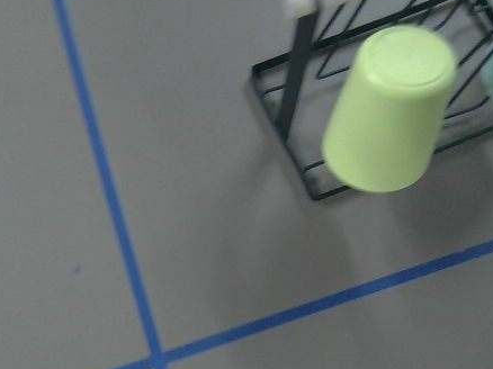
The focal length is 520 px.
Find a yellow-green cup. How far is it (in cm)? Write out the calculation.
Position in the image: (387, 118)
Edges: (362, 189), (422, 28)
Size in the image = √((422 - 362)² + (189 - 28)²) = 172 px
True size ≈ 10.3 cm
Distance = focal length × true size / size in the image = 520 × 10.3 / 172 = 31.1 cm
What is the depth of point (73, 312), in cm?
43.2
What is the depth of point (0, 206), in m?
0.448
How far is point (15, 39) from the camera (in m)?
0.478
